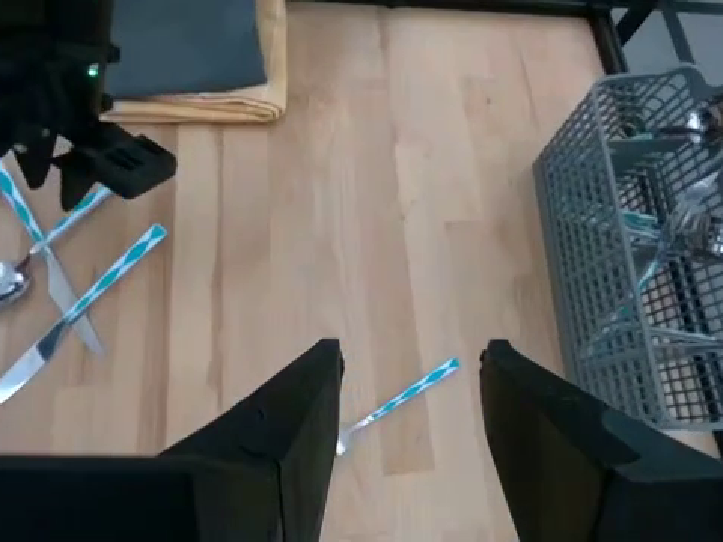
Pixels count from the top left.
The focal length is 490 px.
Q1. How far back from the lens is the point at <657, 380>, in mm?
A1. 363 mm.

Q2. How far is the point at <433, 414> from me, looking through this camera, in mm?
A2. 454 mm.

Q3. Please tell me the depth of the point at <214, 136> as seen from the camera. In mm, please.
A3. 528 mm.

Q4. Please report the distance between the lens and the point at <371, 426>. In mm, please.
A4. 443 mm.

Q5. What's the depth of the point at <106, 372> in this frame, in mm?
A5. 428 mm.

